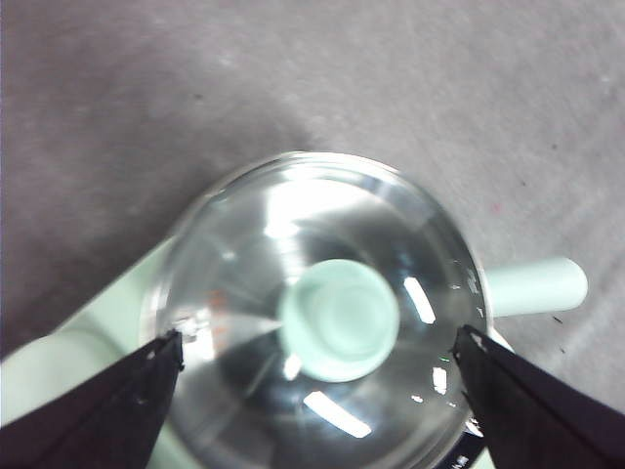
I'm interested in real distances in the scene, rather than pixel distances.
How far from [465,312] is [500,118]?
0.264 meters

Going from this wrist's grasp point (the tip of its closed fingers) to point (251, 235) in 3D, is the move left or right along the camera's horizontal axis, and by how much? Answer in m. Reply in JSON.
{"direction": "left", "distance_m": 0.031}

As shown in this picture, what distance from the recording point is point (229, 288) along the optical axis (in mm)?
195

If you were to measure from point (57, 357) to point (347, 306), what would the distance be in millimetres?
160

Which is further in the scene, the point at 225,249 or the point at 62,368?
the point at 62,368

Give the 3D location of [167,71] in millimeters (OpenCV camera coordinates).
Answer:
(-122, -131, 358)

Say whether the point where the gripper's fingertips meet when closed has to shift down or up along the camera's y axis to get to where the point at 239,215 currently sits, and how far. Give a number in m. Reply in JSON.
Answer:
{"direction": "up", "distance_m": 0.038}

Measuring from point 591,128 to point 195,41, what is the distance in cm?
37.3

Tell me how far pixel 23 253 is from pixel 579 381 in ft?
1.463

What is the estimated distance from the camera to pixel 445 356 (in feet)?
0.682

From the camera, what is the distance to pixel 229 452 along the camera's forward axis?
0.188 metres

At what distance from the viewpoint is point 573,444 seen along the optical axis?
73mm

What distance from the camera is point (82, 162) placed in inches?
13.05

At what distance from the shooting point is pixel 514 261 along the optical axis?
38.7cm

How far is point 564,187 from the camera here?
0.411 metres

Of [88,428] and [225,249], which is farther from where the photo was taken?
[225,249]

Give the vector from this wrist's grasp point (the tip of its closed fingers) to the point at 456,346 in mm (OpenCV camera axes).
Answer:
(36, 1, -2)

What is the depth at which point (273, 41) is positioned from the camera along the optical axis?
1.253 ft

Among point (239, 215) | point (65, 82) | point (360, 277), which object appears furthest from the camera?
point (65, 82)

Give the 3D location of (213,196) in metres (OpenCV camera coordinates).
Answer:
(-0.047, -0.017, 0.194)

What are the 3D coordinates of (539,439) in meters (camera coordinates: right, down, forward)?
(0.041, 0.038, 0.083)

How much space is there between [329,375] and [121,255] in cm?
21.4

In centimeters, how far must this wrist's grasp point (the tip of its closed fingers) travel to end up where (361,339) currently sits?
4.0

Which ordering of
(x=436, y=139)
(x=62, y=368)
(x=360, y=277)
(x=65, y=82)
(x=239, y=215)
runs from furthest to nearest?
(x=436, y=139) → (x=65, y=82) → (x=62, y=368) → (x=239, y=215) → (x=360, y=277)

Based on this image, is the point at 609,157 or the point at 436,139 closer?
the point at 436,139

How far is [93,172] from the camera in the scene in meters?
0.332

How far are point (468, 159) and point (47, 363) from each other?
1.137 ft
